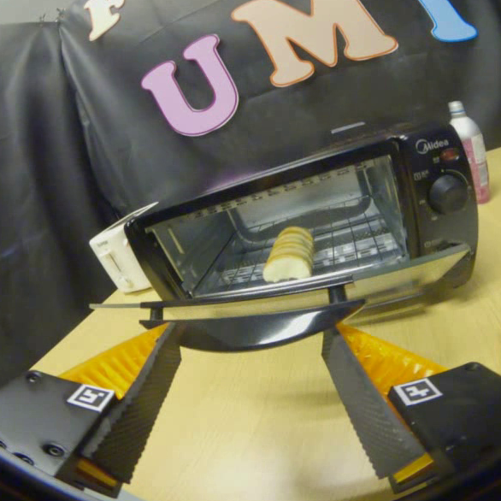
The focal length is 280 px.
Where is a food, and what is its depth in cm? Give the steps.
Pixel: (289, 255)
Opposite edges: (269, 254), (313, 254)
Size in pixels = 313 - 269 = 44 px
Actual size ~ 4.6 cm
Distance from the camera = focal length * actual size / size in pixels = 280 * 4.6 / 44 = 29.3 cm
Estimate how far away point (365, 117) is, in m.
0.602
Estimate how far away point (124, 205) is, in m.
0.966
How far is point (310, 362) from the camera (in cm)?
25.3
